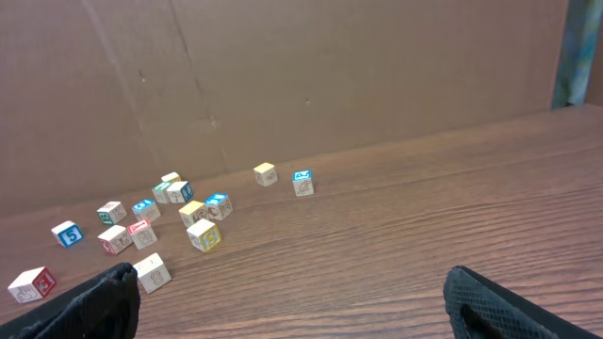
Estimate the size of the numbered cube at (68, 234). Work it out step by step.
Real size ≈ 4.0 cm
Opposite edges: (61, 223), (73, 243)
Size in the image = sqrt((73 - 61)^2 + (243 - 223)^2) = 23 px
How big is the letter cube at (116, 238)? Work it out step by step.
Real size ≈ 4.0 cm
Opposite edges: (103, 247), (127, 232)
Size in the image = sqrt((127 - 103)^2 + (247 - 232)^2) = 28 px
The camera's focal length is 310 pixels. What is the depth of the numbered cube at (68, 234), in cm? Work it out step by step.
Distance = focal length * real size / size in the image = 310 * 4.0 / 23 = 53.9 cm
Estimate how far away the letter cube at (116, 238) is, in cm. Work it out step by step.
Distance = focal length * real size / size in the image = 310 * 4.0 / 28 = 44.3 cm
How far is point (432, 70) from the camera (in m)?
0.555
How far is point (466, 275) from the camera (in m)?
0.084
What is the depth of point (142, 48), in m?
0.540
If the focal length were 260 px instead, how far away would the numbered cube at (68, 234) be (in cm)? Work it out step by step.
Distance = focal length * real size / size in the image = 260 * 4.0 / 23 = 45.2 cm
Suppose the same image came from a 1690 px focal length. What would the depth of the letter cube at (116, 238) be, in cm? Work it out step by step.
Distance = focal length * real size / size in the image = 1690 * 4.0 / 28 = 241.4 cm
